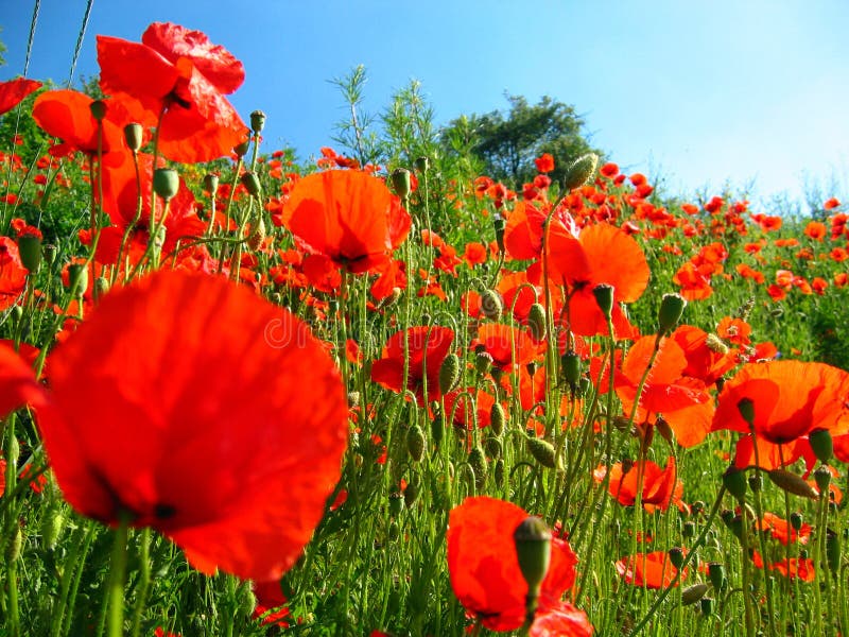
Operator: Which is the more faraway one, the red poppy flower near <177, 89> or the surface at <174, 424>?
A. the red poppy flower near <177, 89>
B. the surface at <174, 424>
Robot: A.
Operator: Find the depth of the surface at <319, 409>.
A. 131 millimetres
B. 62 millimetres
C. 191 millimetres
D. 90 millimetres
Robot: C.
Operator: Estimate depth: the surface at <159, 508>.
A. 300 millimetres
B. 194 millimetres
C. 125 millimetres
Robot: B.
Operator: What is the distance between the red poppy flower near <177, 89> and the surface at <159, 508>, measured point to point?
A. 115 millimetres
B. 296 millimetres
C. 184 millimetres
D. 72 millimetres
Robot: C.
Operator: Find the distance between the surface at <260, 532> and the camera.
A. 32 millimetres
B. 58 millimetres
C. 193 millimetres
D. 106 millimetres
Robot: C.
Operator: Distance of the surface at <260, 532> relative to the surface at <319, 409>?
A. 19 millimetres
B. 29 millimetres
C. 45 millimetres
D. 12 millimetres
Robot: B.
